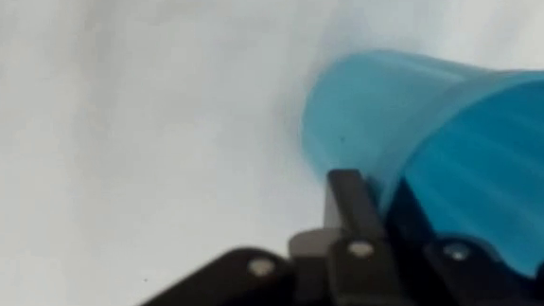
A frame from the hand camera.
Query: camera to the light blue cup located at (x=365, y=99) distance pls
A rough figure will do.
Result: 21 cm.
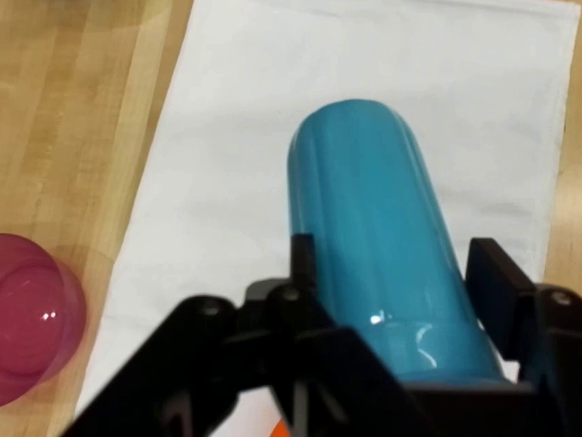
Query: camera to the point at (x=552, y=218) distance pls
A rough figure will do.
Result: 35 cm.
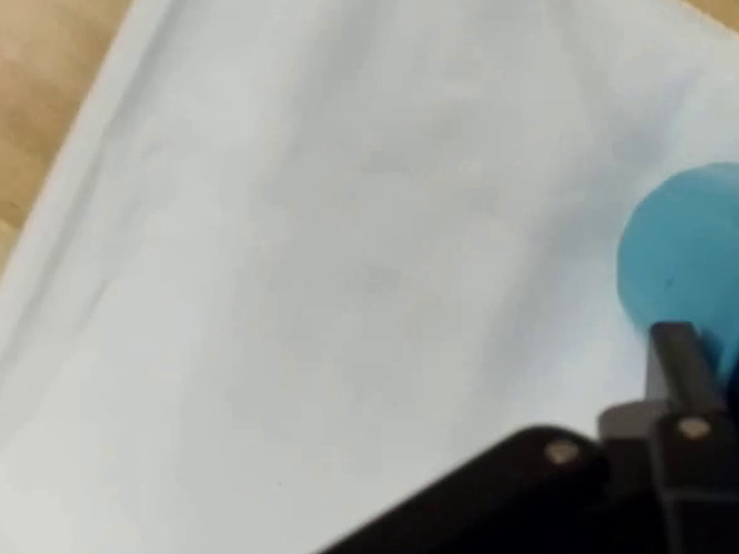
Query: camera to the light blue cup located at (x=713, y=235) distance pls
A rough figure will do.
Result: 19 cm.
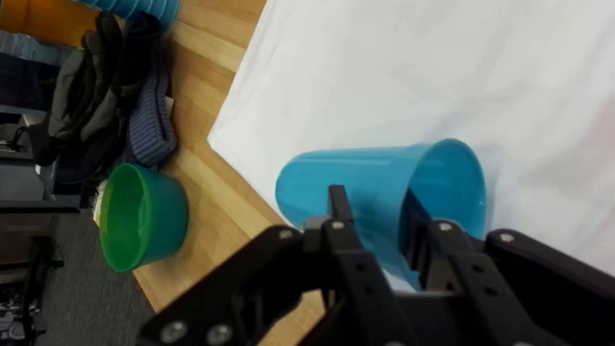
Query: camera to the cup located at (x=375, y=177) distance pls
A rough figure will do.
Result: 17 cm.
